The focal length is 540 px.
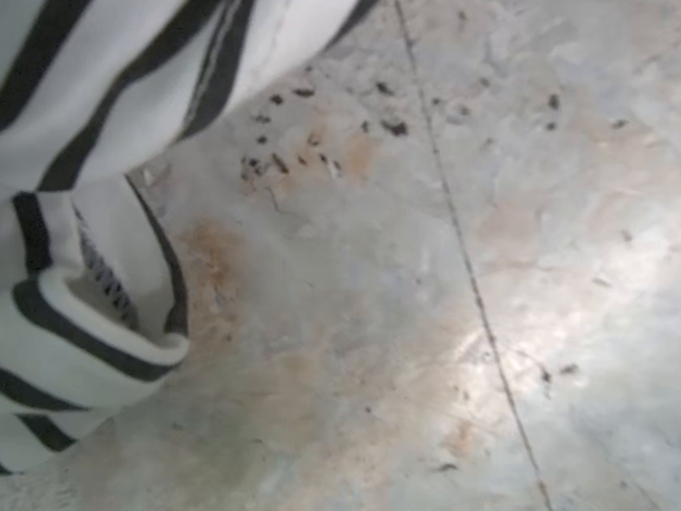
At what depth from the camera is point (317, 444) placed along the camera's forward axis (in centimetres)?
12.1

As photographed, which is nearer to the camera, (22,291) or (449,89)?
(22,291)

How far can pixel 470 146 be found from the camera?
0.103 m

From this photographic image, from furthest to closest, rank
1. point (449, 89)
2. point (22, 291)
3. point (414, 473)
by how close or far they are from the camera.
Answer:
1. point (414, 473)
2. point (449, 89)
3. point (22, 291)

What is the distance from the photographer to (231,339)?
11.4cm

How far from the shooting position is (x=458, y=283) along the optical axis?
110mm

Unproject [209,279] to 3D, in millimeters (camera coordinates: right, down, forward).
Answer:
(-28, 5, 111)

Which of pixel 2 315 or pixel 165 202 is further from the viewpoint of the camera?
pixel 165 202

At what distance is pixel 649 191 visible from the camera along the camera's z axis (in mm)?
106

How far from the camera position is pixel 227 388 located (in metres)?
0.118

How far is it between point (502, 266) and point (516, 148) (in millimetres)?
21

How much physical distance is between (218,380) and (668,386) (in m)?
0.087

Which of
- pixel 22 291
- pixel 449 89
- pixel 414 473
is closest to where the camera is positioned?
pixel 22 291

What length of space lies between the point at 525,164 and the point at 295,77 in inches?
1.72

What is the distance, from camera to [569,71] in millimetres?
100

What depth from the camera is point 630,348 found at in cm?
11.4

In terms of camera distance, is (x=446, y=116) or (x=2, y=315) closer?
(x=2, y=315)

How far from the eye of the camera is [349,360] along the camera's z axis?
0.379 feet

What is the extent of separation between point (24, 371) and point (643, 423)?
4.56 inches

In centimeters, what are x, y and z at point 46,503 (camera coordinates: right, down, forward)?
(-7.5, 5.9, 12.8)

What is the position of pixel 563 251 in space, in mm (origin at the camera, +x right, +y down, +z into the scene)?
(39, -1, 109)

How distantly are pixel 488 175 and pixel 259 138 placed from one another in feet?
0.139
